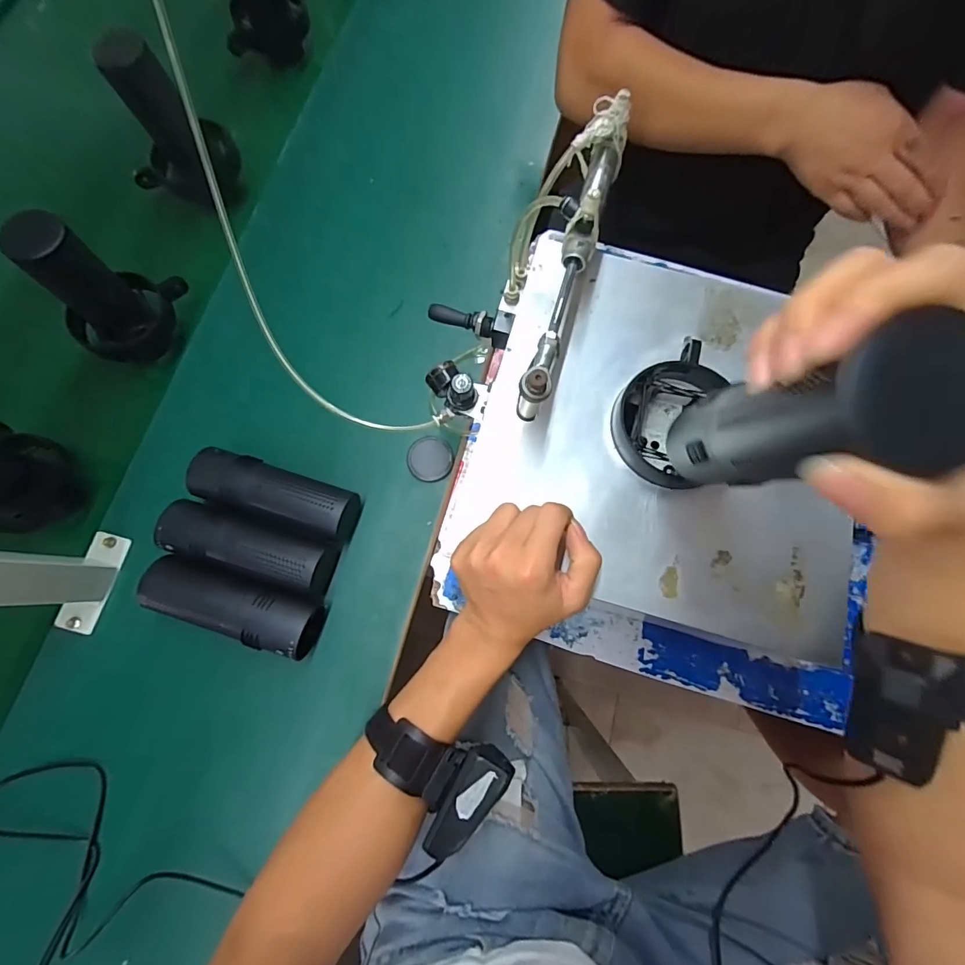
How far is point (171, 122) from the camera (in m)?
0.47
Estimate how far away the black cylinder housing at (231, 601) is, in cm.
44.6
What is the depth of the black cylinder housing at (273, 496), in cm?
46.6
